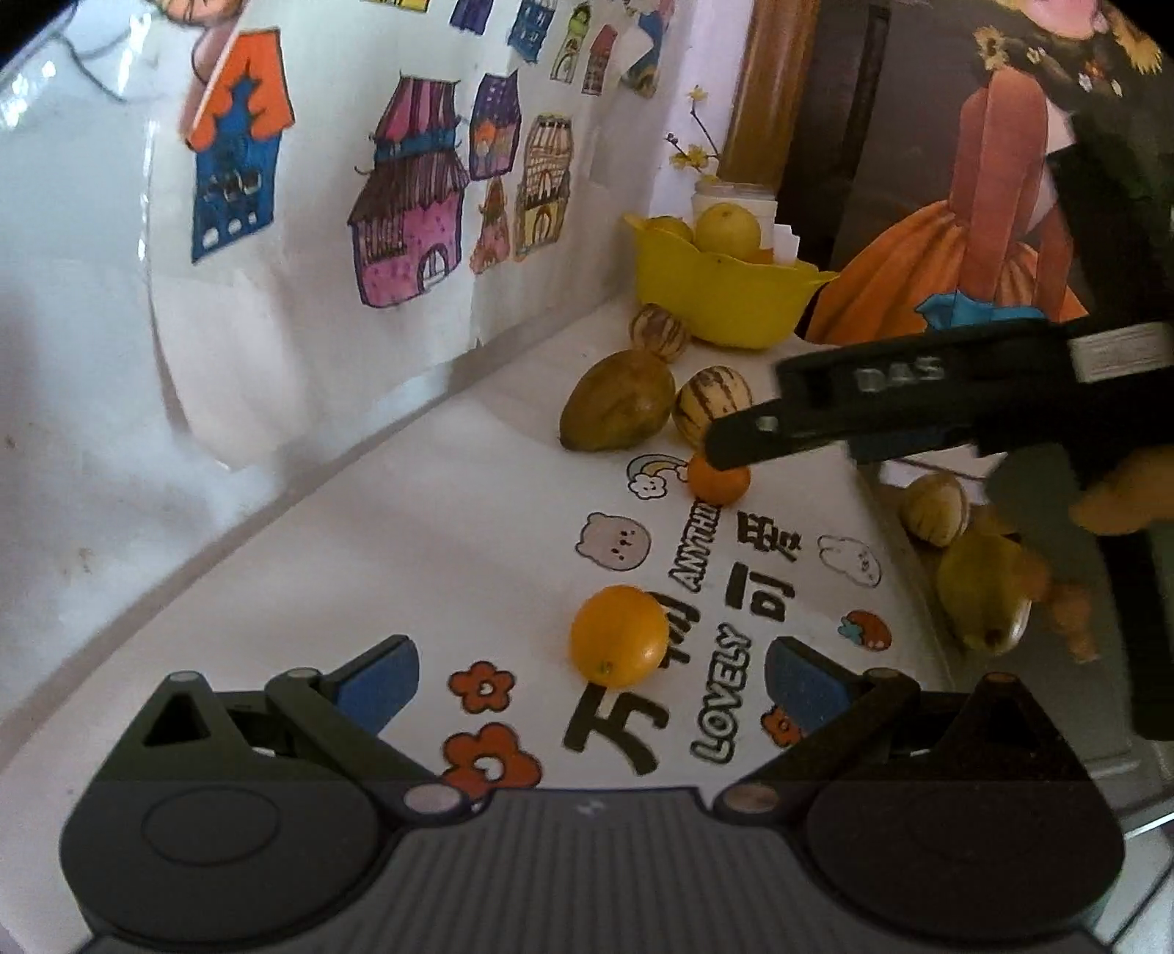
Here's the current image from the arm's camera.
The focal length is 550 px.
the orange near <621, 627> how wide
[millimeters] The true width of the orange near <621, 627> is 33 mm.
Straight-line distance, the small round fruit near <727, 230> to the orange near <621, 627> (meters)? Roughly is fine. The 3D distance between the small round fruit near <727, 230> and the orange near <621, 627> comes to 0.36 m.
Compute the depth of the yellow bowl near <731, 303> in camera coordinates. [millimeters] The estimated depth of the yellow bowl near <731, 303> from the camera is 446 mm.
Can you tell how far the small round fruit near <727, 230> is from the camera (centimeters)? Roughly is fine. The z-distance from the camera to the small round fruit near <727, 230> is 39 cm.
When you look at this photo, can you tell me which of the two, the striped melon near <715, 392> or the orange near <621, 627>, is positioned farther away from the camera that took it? Seen from the camera, of the striped melon near <715, 392> and the orange near <621, 627> the further one is the striped melon.
